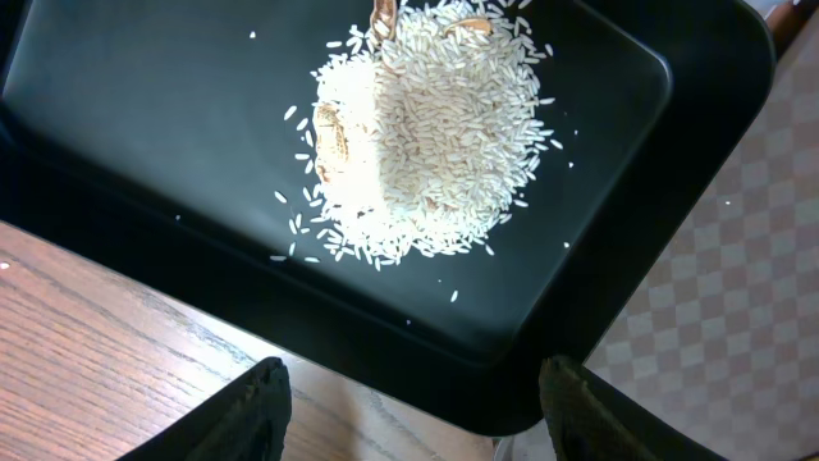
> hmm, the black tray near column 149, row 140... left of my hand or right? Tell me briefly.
The answer is left.
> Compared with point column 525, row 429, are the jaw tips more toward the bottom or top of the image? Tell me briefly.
The jaw tips are closer to the top edge than point column 525, row 429.
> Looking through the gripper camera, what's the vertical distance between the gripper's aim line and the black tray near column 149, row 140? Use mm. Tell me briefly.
Go 30 mm up.
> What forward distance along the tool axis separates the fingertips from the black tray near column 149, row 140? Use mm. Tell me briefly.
About 104 mm along the axis.
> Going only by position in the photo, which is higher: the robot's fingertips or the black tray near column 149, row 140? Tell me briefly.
The black tray near column 149, row 140 is higher in the photo.
